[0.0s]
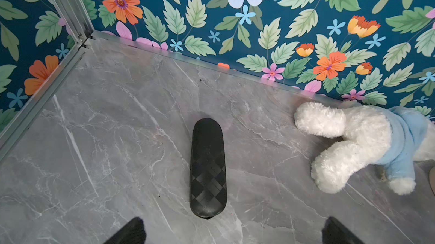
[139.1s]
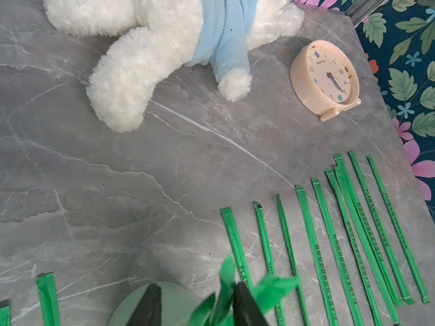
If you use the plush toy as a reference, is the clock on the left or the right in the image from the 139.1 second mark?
right
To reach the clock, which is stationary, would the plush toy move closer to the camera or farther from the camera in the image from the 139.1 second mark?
farther
